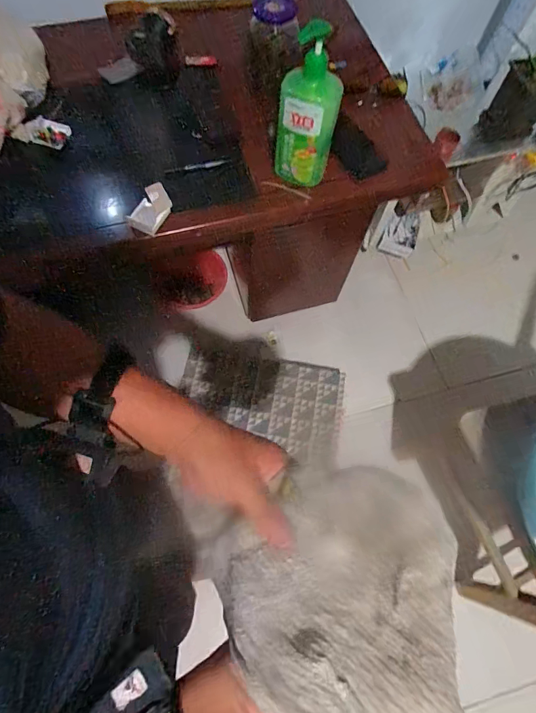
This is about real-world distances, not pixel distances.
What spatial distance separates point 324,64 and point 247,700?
0.71m

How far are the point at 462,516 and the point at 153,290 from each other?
1.19 meters

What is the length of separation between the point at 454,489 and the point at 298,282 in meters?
0.80

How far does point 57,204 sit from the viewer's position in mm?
822

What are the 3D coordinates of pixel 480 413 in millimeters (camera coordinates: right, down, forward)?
(448, 116, 882)

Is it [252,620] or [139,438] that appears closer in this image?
[252,620]

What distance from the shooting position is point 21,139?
0.76 metres

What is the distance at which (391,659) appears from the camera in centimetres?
28.2

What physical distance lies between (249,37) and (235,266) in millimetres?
633

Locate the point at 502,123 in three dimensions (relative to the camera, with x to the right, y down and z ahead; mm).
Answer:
(675, -676, 1138)

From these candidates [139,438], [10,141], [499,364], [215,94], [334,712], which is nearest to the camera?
[334,712]

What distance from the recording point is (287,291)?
4.234ft

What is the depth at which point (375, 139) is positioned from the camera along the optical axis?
91.0 cm

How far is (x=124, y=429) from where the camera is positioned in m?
0.37

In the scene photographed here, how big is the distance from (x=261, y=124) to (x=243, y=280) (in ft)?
1.54

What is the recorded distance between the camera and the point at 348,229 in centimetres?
112.5

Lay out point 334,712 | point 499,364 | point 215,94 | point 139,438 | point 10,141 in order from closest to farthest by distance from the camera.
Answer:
1. point 334,712
2. point 139,438
3. point 10,141
4. point 215,94
5. point 499,364

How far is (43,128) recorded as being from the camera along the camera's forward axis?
75.6 cm

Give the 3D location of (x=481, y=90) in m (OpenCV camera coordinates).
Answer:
(0.647, -0.816, 1.192)

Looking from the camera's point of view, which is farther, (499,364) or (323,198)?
(499,364)

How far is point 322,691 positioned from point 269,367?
1049 millimetres

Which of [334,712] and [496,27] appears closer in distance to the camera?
[334,712]

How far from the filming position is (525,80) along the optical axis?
1073mm
